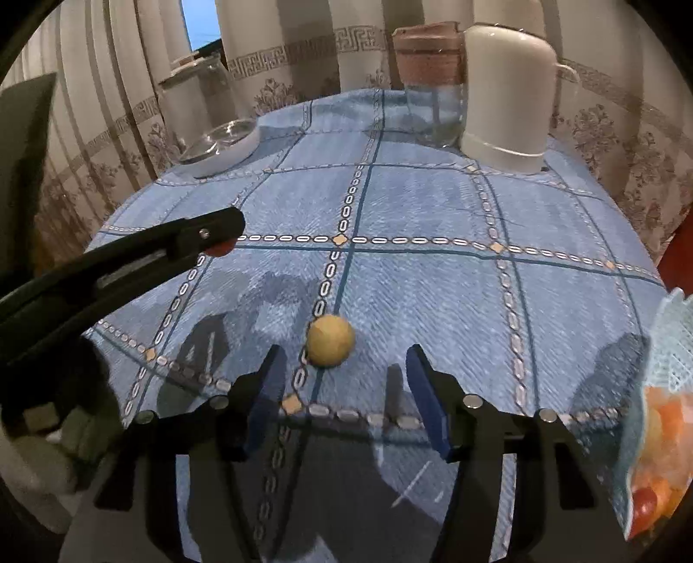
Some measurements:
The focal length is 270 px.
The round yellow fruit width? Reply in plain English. The round yellow fruit: about 26 millimeters.
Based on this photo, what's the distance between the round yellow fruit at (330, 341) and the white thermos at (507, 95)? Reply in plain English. approx 304 millimeters
